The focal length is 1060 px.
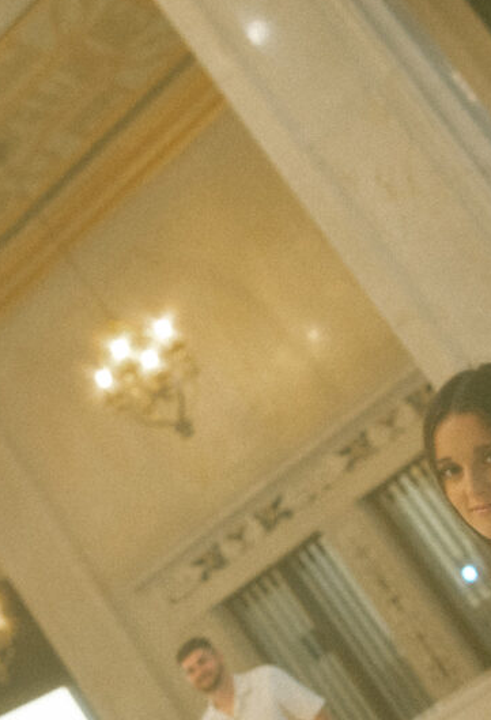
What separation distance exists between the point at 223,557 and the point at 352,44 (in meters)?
5.07

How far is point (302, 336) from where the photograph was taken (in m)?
8.10

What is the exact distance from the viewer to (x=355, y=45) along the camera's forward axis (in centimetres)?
413

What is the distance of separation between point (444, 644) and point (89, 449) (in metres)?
3.30

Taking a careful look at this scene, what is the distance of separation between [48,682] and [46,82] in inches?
360

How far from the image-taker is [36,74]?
7393mm

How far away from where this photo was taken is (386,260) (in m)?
4.01

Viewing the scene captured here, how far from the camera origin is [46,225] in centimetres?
877

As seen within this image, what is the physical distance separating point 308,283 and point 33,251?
7.80ft

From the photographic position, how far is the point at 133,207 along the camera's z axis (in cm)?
874

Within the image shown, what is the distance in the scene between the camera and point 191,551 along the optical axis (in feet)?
27.7

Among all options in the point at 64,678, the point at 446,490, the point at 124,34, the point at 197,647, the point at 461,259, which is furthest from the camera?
the point at 64,678

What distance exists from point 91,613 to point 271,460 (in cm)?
206

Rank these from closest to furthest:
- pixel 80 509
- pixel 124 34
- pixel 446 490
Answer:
pixel 446 490 → pixel 124 34 → pixel 80 509

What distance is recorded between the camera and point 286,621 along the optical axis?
8.35m

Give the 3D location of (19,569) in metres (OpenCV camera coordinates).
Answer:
(-1.93, 1.80, 9.16)

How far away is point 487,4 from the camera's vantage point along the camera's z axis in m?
6.67

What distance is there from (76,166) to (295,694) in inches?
204

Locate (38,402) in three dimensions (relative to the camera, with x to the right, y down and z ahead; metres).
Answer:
(-1.73, 0.36, 9.08)

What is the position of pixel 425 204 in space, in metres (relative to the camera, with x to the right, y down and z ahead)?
(0.66, -0.57, 3.95)

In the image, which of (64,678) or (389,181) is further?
(64,678)

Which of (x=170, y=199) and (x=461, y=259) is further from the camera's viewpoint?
(x=170, y=199)

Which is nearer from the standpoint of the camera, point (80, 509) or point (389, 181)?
point (389, 181)
